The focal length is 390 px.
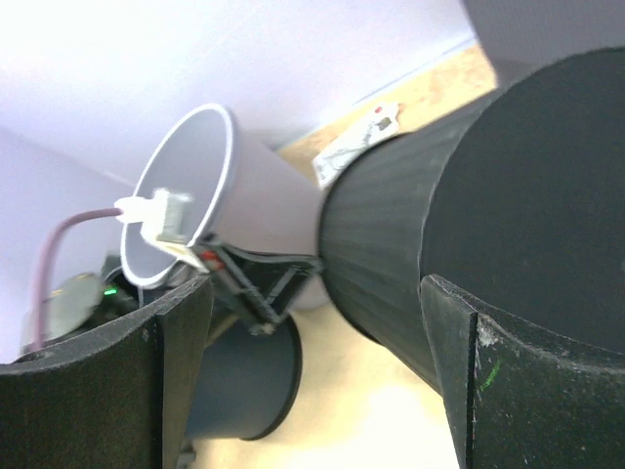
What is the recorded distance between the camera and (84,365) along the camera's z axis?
0.068 meters

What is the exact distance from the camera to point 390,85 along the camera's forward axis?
67.9cm

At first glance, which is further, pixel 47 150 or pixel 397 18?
pixel 47 150

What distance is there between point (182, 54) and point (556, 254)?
0.695 meters

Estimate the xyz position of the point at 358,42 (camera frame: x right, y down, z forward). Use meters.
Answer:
(0.067, -0.328, 0.634)

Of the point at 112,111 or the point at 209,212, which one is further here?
the point at 112,111

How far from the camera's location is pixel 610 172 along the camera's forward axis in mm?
176

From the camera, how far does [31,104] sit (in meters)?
0.799

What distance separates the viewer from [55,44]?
2.187 feet

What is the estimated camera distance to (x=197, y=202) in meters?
0.605

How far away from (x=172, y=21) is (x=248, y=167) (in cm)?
37.3

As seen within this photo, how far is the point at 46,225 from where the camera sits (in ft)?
2.842

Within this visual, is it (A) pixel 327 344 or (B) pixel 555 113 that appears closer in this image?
(B) pixel 555 113

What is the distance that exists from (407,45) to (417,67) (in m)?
0.041

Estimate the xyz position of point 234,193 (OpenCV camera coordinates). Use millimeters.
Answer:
(-89, -49, 407)

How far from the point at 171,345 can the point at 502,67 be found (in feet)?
1.583

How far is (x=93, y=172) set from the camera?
0.976 meters
